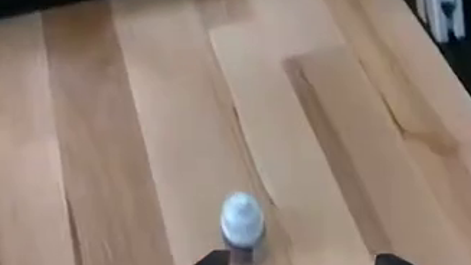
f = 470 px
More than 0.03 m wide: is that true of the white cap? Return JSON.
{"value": false}
